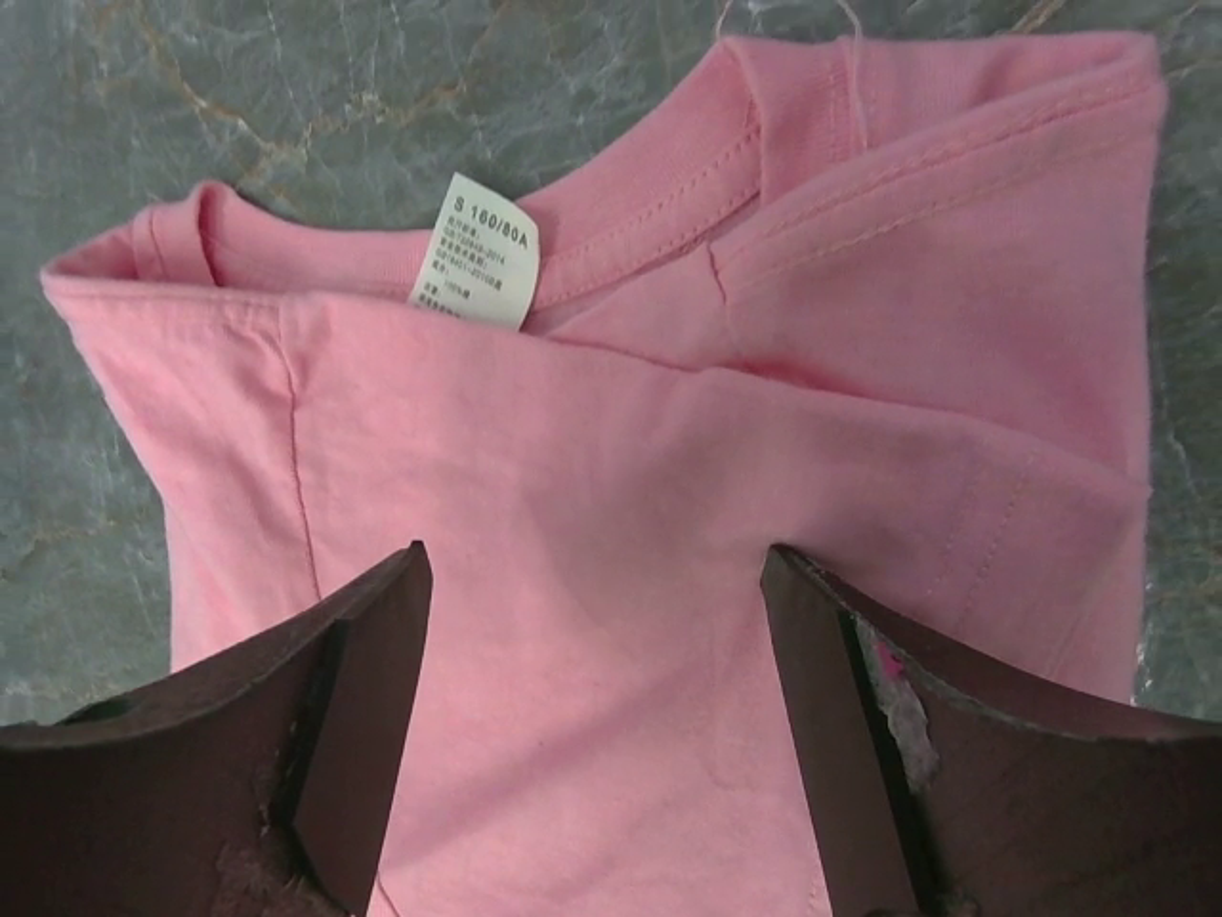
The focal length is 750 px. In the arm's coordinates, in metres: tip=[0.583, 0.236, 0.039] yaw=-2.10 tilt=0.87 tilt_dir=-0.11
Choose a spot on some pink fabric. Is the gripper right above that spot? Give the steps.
Pink fabric: pixel (825, 339)
Going straight down, the gripper lands at: (624, 551)
Gap right in the image ≈ 0.041 m
Gap up in the image ≈ 0.044 m
Image right, in the arm's axes = (cos(yaw), sin(yaw)) = (cos(-2.10), sin(-2.10)) = (-0.505, -0.863)
Image up, in the arm's axes = (-sin(yaw), cos(yaw)) = (0.863, -0.505)
Move = gap right × image right + gap up × image up = 0.041 × (-0.505, -0.863) + 0.044 × (0.863, -0.505) = (0.017, -0.058) m
Goal = tip + move = (0.583, 0.236) + (0.017, -0.058) = (0.600, 0.178) m
Length of the move = √(0.017² + (-0.058)²) = 0.060 m
Lined up (within 0.02 m)? 0.060 ≥ 0.02, so no
